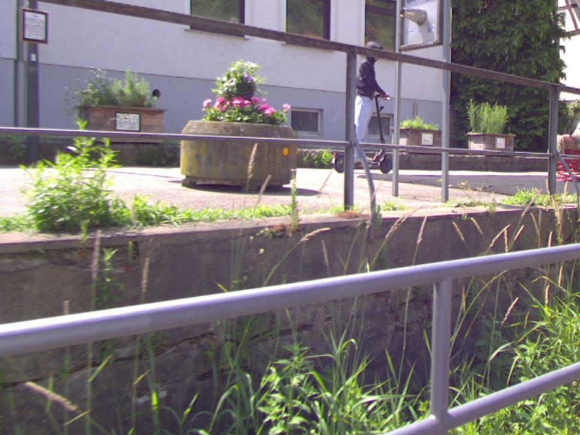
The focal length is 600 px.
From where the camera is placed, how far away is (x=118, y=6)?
9.06ft

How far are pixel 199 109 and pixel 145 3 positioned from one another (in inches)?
458

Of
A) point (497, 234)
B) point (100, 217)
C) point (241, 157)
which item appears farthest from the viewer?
point (241, 157)

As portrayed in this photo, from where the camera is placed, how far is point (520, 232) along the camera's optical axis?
13.8 ft

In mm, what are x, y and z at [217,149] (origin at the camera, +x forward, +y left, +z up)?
(4884, 563, 527)

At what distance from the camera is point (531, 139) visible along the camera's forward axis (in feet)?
59.3

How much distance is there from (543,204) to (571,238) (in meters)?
0.35

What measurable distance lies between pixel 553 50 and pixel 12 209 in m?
20.0

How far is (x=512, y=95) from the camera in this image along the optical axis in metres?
18.3

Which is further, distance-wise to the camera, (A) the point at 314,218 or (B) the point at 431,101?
(B) the point at 431,101

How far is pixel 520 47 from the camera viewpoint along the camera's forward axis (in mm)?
18486

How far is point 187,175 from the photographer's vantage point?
5265mm

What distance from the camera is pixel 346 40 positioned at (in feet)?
11.0

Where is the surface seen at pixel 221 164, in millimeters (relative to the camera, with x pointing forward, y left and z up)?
(4898, 535, 413)

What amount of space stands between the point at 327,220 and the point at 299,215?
18 cm

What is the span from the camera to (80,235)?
2659mm

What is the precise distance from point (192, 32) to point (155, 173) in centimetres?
837

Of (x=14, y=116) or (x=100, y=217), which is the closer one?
(x=100, y=217)

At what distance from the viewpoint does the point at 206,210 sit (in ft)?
10.5

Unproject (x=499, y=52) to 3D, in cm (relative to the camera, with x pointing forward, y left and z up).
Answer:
(1752, -650, 491)

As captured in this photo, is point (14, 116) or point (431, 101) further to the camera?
point (431, 101)

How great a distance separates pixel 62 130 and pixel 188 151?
2.41 m

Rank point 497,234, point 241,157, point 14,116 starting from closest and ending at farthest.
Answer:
1. point 497,234
2. point 241,157
3. point 14,116
